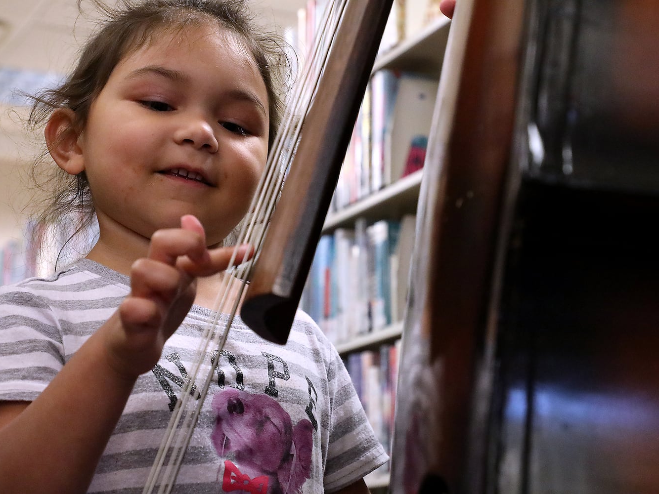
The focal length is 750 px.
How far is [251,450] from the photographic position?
0.69 meters

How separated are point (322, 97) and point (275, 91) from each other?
72 centimetres

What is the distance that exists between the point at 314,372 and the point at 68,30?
221 centimetres

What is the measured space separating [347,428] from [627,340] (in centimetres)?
56

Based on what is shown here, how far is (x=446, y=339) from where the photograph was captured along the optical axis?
322 mm

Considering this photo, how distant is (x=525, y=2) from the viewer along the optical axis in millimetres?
320

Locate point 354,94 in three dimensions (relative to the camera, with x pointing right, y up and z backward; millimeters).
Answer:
(13, 78, -384)

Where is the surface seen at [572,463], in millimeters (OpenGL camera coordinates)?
(96, -86, -297)

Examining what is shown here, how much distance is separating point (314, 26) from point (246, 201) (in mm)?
1417

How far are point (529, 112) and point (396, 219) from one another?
1.60 meters

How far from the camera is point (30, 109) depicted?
1.19m

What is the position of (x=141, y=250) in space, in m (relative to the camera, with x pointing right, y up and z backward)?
(-0.20, 0.00, -0.80)

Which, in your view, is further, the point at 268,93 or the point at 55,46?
the point at 55,46

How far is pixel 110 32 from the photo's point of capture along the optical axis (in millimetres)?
959

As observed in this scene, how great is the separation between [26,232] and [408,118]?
1.54m

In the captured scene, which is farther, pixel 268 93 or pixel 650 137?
pixel 268 93

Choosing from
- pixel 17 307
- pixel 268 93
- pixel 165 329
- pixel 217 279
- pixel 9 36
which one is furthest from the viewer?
pixel 9 36

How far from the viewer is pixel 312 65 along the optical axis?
48cm

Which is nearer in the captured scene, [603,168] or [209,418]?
[603,168]

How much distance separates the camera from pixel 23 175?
2514 mm

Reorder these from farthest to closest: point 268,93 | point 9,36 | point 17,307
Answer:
point 9,36, point 268,93, point 17,307

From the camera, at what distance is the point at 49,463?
1.67 feet

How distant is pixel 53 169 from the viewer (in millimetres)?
1188
